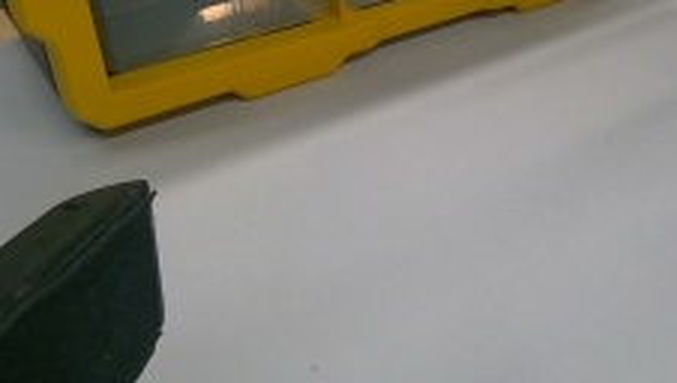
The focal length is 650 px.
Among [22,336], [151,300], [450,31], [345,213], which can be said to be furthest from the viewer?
[450,31]

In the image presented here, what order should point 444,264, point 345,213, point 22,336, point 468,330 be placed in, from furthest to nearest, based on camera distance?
point 345,213 > point 444,264 > point 468,330 > point 22,336

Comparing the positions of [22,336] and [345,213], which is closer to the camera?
[22,336]

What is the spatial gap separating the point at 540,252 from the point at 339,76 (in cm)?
14.6

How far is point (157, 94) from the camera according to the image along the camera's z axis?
28.4cm

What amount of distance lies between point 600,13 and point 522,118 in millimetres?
142

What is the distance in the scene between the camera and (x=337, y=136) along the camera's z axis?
0.292 metres

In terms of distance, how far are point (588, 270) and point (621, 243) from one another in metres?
0.021

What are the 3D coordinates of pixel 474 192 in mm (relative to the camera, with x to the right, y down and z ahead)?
(56, 1, 261)

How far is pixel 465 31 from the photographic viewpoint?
0.371 metres

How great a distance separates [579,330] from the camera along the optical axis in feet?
0.681

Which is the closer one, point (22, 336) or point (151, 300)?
point (22, 336)

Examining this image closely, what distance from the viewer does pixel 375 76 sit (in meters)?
0.332

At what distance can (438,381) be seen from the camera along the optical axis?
19.5cm

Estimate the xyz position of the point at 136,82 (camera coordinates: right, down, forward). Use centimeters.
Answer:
(-8.4, -4.6, 27.9)

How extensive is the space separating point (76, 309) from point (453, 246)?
0.179 meters

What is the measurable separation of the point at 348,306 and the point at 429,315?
0.088 feet

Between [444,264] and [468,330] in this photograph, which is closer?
[468,330]

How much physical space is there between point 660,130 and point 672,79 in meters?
0.056

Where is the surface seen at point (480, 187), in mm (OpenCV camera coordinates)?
(59, -2, 263)

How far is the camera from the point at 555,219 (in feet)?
0.815

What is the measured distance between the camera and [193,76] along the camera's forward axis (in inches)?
11.39

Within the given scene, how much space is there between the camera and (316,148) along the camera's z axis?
28.4 centimetres
